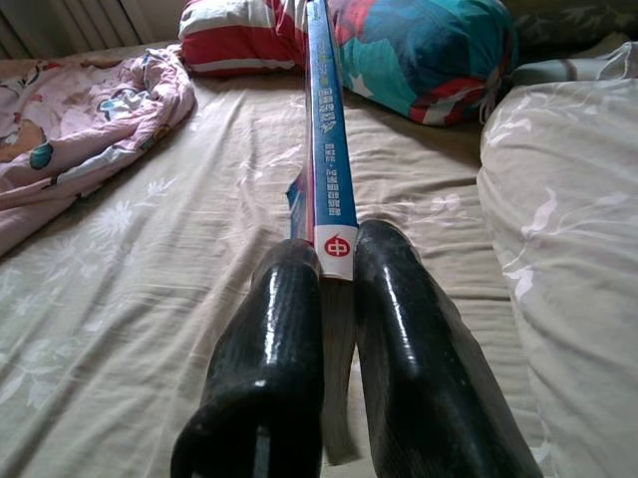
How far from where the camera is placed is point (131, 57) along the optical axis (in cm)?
131.3

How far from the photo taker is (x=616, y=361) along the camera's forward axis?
0.281 meters

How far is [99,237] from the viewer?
67.3 cm

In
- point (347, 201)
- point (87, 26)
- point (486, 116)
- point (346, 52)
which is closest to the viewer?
point (347, 201)

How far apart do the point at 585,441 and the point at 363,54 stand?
64.5cm

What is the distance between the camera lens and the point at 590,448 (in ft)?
0.883

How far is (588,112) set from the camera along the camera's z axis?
1.551ft

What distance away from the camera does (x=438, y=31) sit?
59.0 cm

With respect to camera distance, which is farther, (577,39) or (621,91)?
(577,39)

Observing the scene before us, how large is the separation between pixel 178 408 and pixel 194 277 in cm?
19.1

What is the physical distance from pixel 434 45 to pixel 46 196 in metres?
0.704

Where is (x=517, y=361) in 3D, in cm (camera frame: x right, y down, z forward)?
(20.4, 12.6, 39.3)

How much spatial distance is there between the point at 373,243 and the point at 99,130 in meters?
0.852

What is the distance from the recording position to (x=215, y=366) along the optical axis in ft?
0.214

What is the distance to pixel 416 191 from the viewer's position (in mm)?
611

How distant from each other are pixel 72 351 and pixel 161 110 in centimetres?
54.7

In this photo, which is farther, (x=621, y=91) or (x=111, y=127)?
(x=111, y=127)

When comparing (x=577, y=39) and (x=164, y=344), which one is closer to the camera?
(x=164, y=344)

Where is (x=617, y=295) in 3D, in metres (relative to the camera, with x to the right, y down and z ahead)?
(0.242, 0.047, 0.311)

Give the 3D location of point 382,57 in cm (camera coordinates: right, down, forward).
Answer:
(11.5, -30.3, 66.8)

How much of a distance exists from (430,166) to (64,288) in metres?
0.599

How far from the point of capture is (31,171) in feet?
2.284

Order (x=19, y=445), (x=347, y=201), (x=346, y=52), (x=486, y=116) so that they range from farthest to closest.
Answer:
(x=346, y=52) > (x=486, y=116) > (x=19, y=445) > (x=347, y=201)
